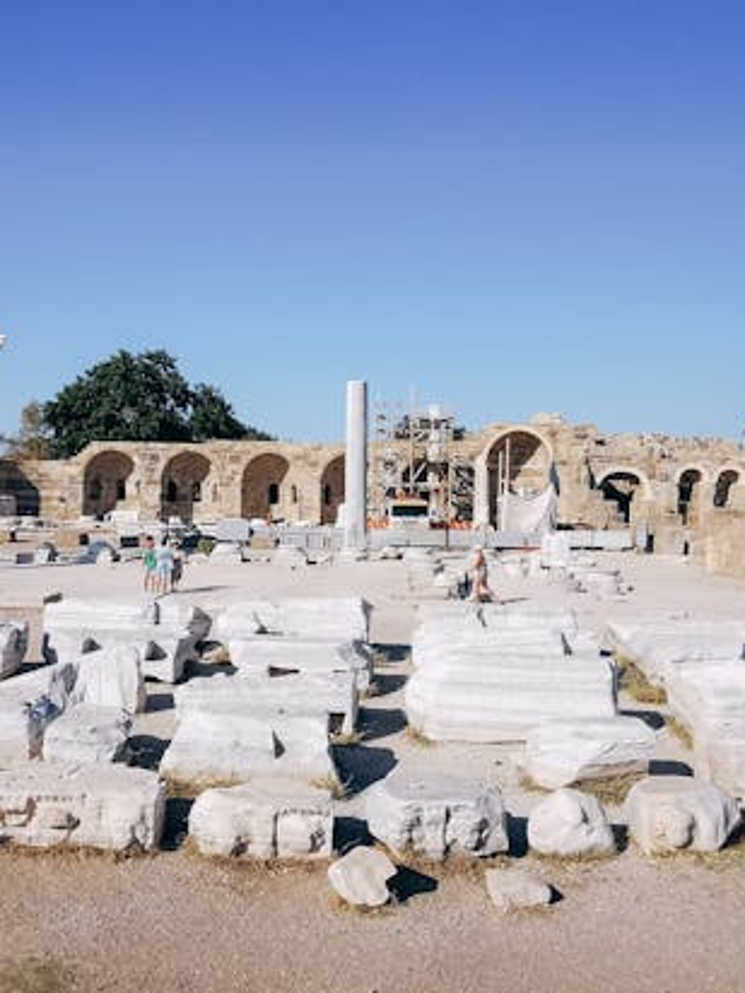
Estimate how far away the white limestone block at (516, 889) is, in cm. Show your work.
Opposite edges: (485, 889), (554, 888)
Real size ~ 36.5 cm
Size in pixels = sqrt((554 - 485)**2 + (889 - 888)**2) = 69 px
Focal length ~ 1010 px
Distance = focal length * real size / size in pixels = 1010 * 36.5 / 69 = 534.3 cm
